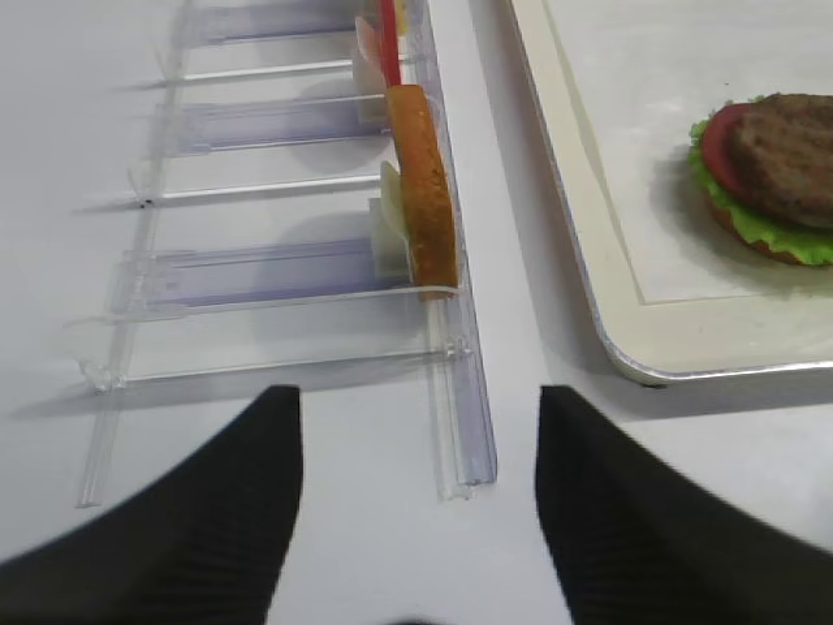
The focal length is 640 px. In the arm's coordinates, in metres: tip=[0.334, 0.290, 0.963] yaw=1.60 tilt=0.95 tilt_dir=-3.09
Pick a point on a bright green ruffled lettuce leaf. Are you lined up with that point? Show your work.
Bright green ruffled lettuce leaf: at (811, 246)
Where the gripper would land if lowered straight down: (429, 584)
Gap right in the image ≈ 0.206 m
Gap up in the image ≈ 0.158 m
Image right, in the arm's axes = (cos(yaw), sin(yaw)) = (cos(1.60), sin(1.60)) = (-0.029, 1.000)
Image up, in the arm's axes = (-sin(yaw), cos(yaw)) = (-1.000, -0.029)
Move = gap right × image right + gap up × image up = 0.206 × (-0.029, 1.000) + 0.158 × (-1.000, -0.029) = (-0.164, 0.201) m
Goal = tip + move = (0.334, 0.290) + (-0.164, 0.201) = (0.170, 0.491) m
Length of the move = √((-0.164)² + 0.201²) = 0.259 m
Lined up (within 0.02 m)? 0.259 ≥ 0.02, so no
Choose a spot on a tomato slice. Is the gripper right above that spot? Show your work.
Tomato slice: at (726, 117)
Where the gripper would land if lowered straight down: (429, 584)
Gap right in the image ≈ 0.177 m
Gap up in the image ≈ 0.239 m
Image right, in the arm's axes = (cos(yaw), sin(yaw)) = (cos(1.60), sin(1.60)) = (-0.029, 1.000)
Image up, in the arm's axes = (-sin(yaw), cos(yaw)) = (-1.000, -0.029)
Move = gap right × image right + gap up × image up = 0.177 × (-0.029, 1.000) + 0.239 × (-1.000, -0.029) = (-0.244, 0.170) m
Goal = tip + move = (0.334, 0.290) + (-0.244, 0.170) = (0.090, 0.460) m
Length of the move = √((-0.244)² + 0.170²) = 0.297 m
Lined up (within 0.02 m)? 0.297 ≥ 0.02, so no
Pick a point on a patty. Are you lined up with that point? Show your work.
Patty: at (782, 137)
Where the gripper would land if lowered straight down: (429, 584)
Gap right in the image ≈ 0.196 m
Gap up in the image ≈ 0.213 m
Image right, in the arm's axes = (cos(yaw), sin(yaw)) = (cos(1.60), sin(1.60)) = (-0.029, 1.000)
Image up, in the arm's axes = (-sin(yaw), cos(yaw)) = (-1.000, -0.029)
Move = gap right × image right + gap up × image up = 0.196 × (-0.029, 1.000) + 0.213 × (-1.000, -0.029) = (-0.219, 0.190) m
Goal = tip + move = (0.334, 0.290) + (-0.219, 0.190) = (0.115, 0.480) m
Length of the move = √((-0.219)² + 0.190²) = 0.290 m
Lined up (within 0.02 m)? 0.290 ≥ 0.02, so no
